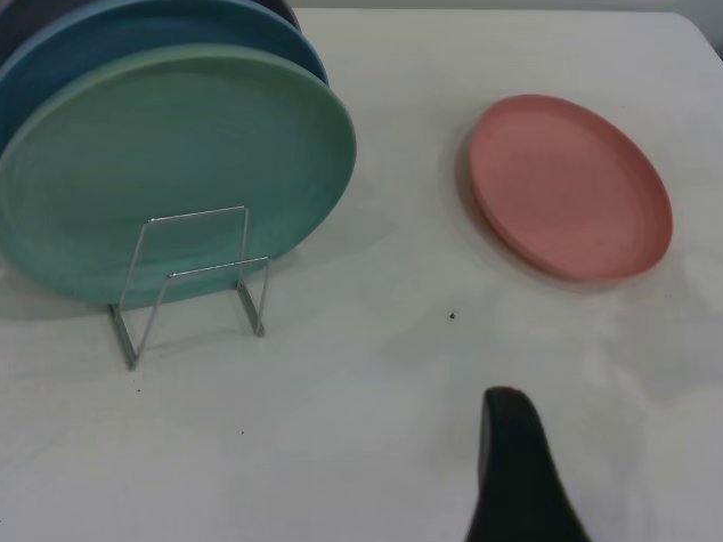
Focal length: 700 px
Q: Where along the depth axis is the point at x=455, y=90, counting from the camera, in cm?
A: 66.8 cm
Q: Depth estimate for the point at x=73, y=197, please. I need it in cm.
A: 38.1 cm
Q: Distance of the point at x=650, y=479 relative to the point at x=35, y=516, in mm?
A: 401 mm
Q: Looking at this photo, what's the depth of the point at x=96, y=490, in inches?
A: 15.5 in
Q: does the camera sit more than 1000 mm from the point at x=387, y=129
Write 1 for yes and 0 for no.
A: 0
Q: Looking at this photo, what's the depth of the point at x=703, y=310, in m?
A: 0.607 m
